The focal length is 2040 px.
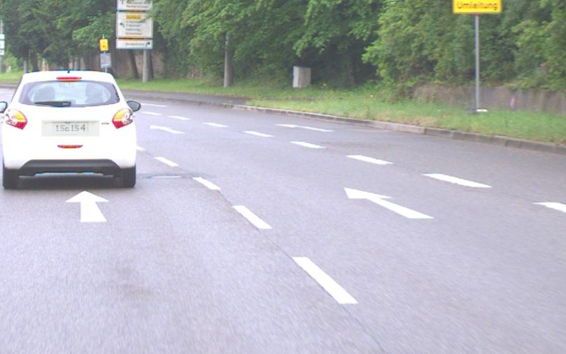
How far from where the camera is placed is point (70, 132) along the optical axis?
79.9ft

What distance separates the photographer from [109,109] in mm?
24390

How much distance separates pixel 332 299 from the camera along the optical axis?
44.2 feet

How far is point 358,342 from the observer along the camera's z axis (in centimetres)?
1148

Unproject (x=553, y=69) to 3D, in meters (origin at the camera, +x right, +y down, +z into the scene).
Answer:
(5.98, -2.36, 45.34)

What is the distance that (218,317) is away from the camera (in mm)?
12757

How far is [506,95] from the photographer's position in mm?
47111

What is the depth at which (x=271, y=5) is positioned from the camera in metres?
70.0

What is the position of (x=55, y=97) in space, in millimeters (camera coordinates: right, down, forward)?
(-2739, -947, 24449)

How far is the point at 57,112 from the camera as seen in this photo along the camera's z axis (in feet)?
79.8

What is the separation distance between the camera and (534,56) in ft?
153

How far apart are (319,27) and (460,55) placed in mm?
21684

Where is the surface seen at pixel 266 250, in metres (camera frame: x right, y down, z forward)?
(-0.14, 0.61, 17.02)
